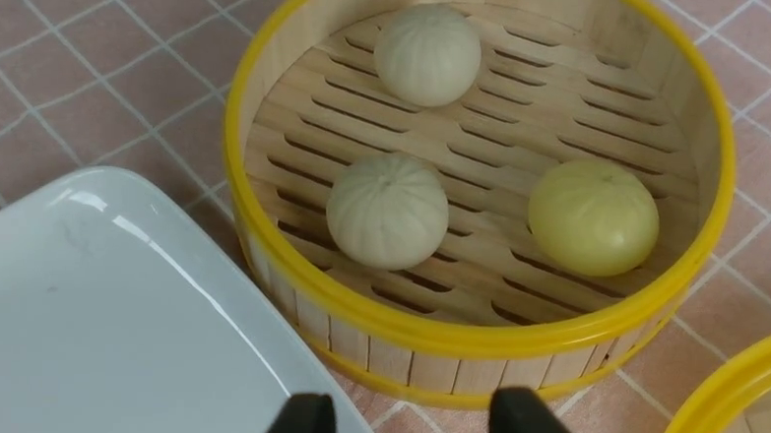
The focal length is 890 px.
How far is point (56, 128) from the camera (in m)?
0.47
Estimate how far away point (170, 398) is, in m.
0.39
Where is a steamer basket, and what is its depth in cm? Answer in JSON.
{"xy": [456, 327], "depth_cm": 33.9}
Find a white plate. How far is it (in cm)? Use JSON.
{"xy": [14, 413], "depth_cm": 38.2}
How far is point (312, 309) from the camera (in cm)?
36.4
